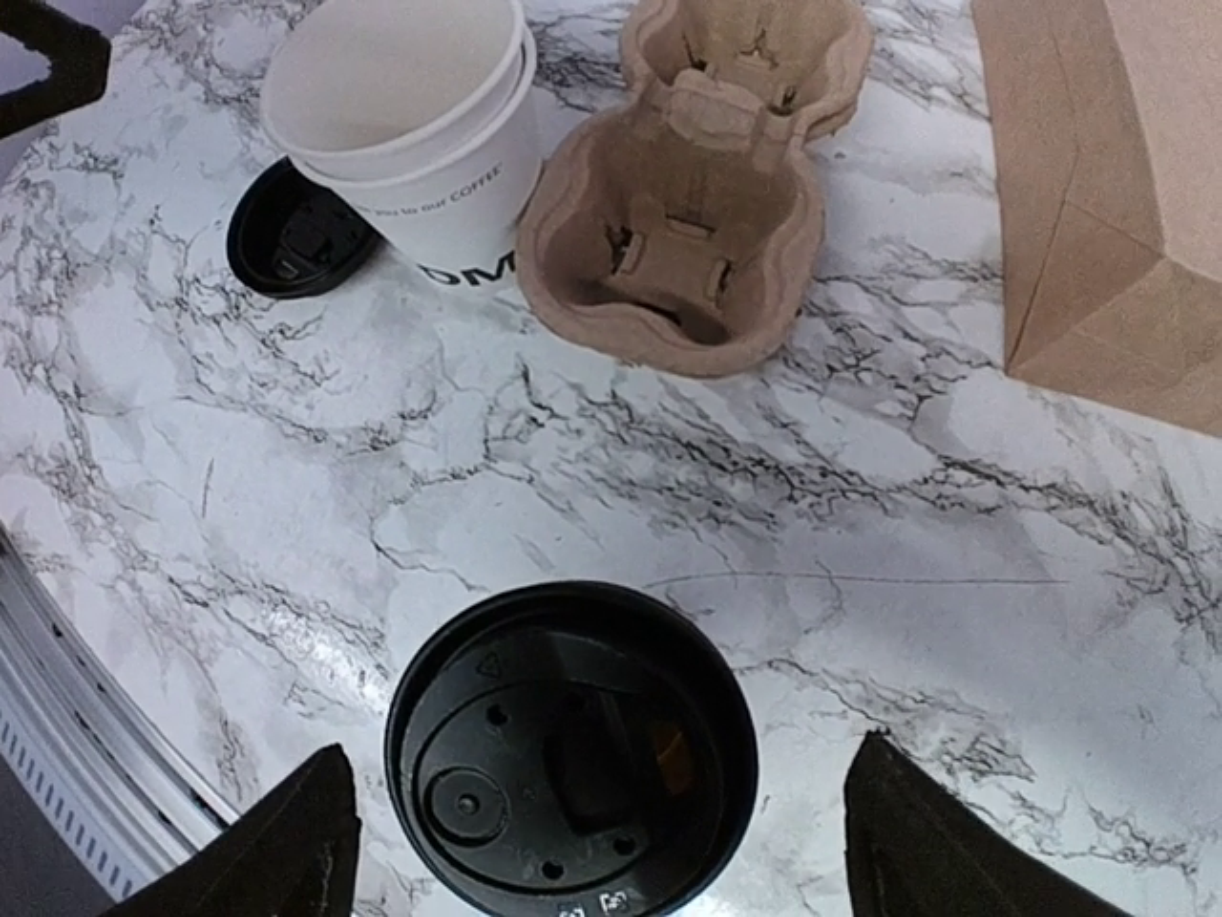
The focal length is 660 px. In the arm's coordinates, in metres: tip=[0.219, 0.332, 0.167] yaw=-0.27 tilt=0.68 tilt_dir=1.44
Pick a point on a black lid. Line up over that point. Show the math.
Black lid: at (575, 768)
Where the gripper would land: (620, 740)
Gap right in the picture ~ -0.010 m
Gap up in the picture ~ -0.007 m
Picture right, in the arm's axes = (cos(yaw), sin(yaw)) = (cos(-0.27), sin(-0.27)) = (0.964, -0.267)
Picture up, in the arm's axes = (-sin(yaw), cos(yaw)) = (0.267, 0.964)
Move = gap right * picture right + gap up * picture up = -0.010 * (0.964, -0.267) + (-0.007) * (0.267, 0.964) = (-0.012, -0.004) m
New position = tip + move = (0.219, 0.332) + (-0.012, -0.004) = (0.207, 0.328) m
Distance to move = sqrt((-0.012)**2 + (-0.004)**2) = 0.013 m
Lined up already (within 0.02 m)? 0.013 < 0.02, so yes
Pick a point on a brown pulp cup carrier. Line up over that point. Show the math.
Brown pulp cup carrier: at (673, 230)
Where the gripper would land: (620, 740)
Gap right in the picture ~ 0.019 m
Gap up in the picture ~ 0.180 m
Picture right, in the arm's axes = (cos(yaw), sin(yaw)) = (cos(-0.27), sin(-0.27)) = (0.964, -0.267)
Picture up, in the arm's axes = (-sin(yaw), cos(yaw)) = (0.267, 0.964)
Move = gap right * picture right + gap up * picture up = 0.019 * (0.964, -0.267) + 0.180 * (0.267, 0.964) = (0.066, 0.168) m
New position = tip + move = (0.219, 0.332) + (0.066, 0.168) = (0.285, 0.500) m
Distance to move = sqrt(0.066**2 + 0.168**2) = 0.180 m
Lined up already (within 0.02 m)? 0.180 >= 0.02, so no
